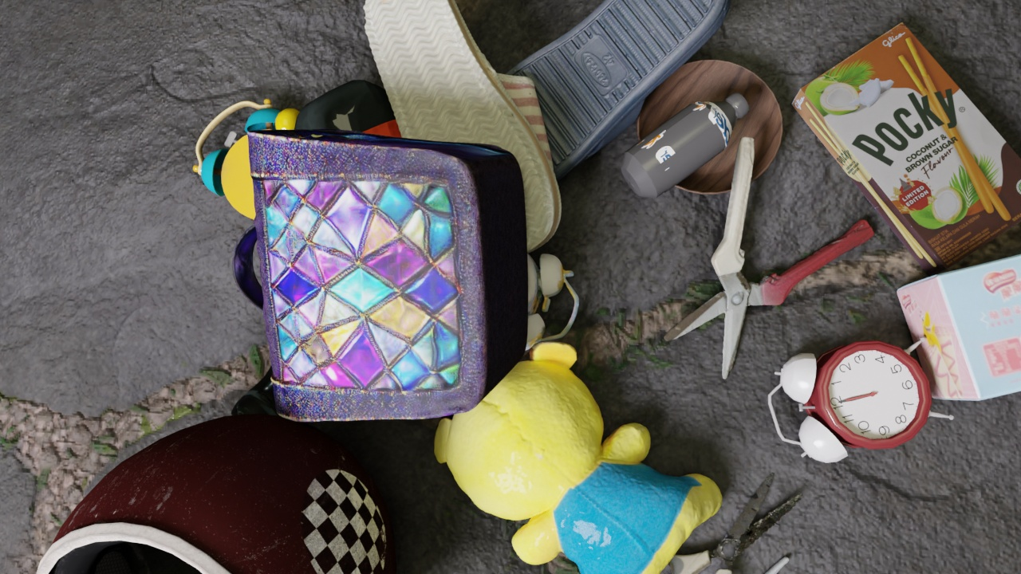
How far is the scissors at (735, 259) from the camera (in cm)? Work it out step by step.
Edge pixels: (750, 138), (723, 377)
Physical span across the line of sight: about 19.8 cm
Span in pixels = sqrt((750 - 723)^2 + (377 - 138)^2) = 241 px
Focal length: about 730 px
Depth = focal length * physical span / span in pixels = 730 * 19.8 / 241 = 60.0 cm
